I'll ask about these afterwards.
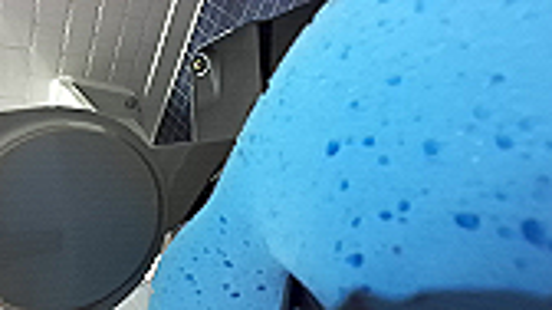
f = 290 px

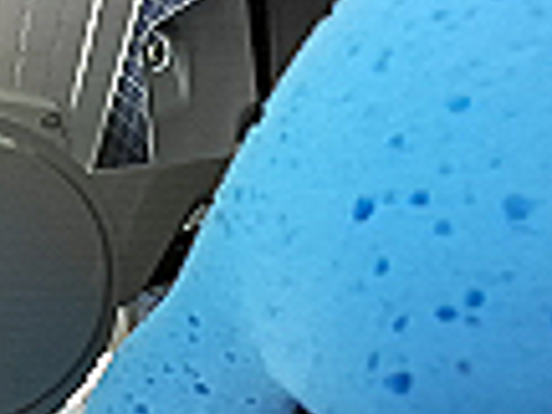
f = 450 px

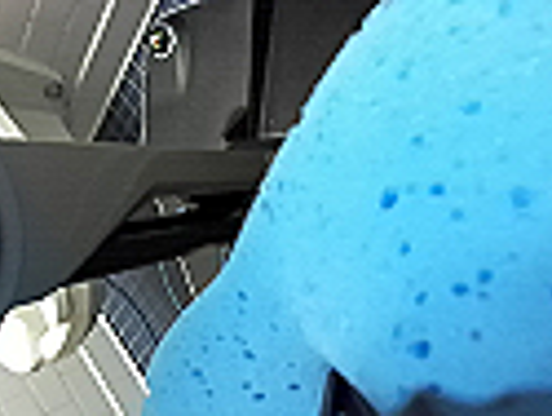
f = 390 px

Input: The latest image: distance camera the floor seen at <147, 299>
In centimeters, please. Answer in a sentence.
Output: The distance from the camera to the floor seen at <147, 299> is 114.5 cm.
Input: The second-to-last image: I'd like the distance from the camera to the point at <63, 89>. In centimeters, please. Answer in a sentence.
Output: Looking through the camera, the point at <63, 89> is about 116.5 cm away.
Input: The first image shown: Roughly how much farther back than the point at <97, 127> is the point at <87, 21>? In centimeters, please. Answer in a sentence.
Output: The difference in camera distance, the point at <87, 21> minus the point at <97, 127>, is 80.1 cm.
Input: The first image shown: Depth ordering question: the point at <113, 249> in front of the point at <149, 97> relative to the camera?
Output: yes
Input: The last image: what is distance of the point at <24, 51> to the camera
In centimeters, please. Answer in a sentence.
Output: From where the picture was taken, the point at <24, 51> is about 99.2 cm away.
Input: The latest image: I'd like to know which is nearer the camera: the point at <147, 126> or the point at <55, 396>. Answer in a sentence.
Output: Comparing how far the point at <147, 126> and the point at <55, 396> are from the camera, the nearer is the point at <147, 126>.
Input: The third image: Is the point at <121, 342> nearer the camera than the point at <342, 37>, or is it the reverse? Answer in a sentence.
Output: In the depth comparison of the point at <121, 342> and the point at <342, 37>, the closer one is the point at <342, 37>.
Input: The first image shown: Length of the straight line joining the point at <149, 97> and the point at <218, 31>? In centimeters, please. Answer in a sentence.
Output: The distance from the point at <149, 97> to the point at <218, 31> is 41.7 cm.
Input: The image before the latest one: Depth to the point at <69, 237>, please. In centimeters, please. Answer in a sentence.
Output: The range from the camera to the point at <69, 237> is 19.0 cm.
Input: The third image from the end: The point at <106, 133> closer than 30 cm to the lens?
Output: yes
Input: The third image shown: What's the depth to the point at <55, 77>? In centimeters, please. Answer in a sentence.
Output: The point at <55, 77> lies at roughly 105.5 cm from the camera.
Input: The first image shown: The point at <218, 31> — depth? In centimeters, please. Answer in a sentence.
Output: In camera coordinates, the point at <218, 31> has a depth of 104.4 cm.
